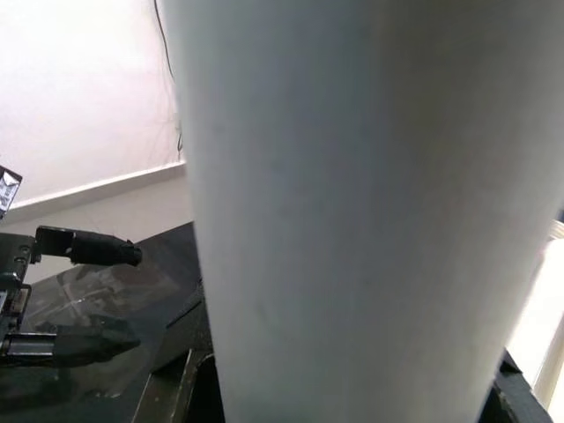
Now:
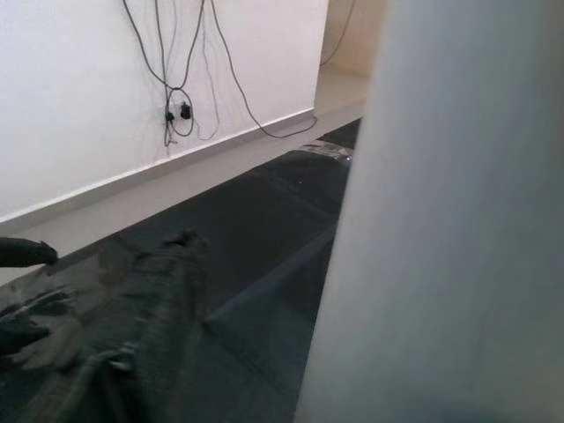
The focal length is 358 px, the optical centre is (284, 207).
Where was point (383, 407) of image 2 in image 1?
out of view
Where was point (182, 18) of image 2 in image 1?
hidden
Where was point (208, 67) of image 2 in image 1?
hidden
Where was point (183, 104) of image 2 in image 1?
hidden
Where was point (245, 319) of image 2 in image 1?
hidden
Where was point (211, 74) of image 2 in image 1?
hidden
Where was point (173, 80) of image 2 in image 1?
hidden
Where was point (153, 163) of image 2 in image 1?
[163, 165]
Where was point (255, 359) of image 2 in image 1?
hidden
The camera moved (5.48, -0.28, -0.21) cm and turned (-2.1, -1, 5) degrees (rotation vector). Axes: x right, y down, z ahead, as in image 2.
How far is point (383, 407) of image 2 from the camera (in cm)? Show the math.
Match in image 1: out of view, so can't triangulate
Depth by eye: about 5.1 cm
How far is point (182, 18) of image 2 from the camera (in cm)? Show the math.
Match in image 1: hidden, so can't triangulate
Depth by eye: about 128.7 cm
